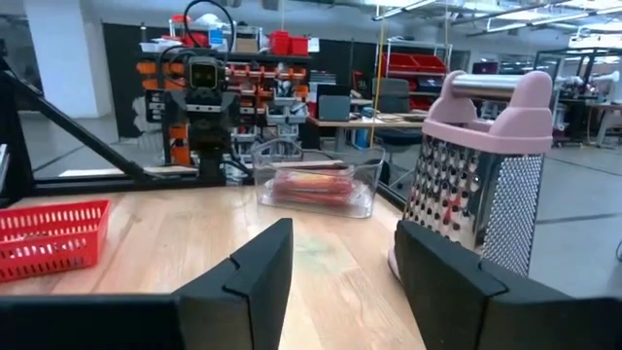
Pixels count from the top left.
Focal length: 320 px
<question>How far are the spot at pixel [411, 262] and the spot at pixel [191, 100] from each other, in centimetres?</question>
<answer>Just about 52.8 cm.</answer>
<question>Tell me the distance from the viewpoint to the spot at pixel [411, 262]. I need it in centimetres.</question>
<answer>Its depth is about 9.1 cm.</answer>
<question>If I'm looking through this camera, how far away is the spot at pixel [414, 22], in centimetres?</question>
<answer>Somewhere near 487.2 cm.</answer>
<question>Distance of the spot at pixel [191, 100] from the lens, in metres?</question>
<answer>0.537 m, roughly.</answer>
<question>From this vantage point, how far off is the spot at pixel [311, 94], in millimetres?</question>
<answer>About 2391 mm from the camera.</answer>
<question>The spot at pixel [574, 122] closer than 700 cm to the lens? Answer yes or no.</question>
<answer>yes</answer>
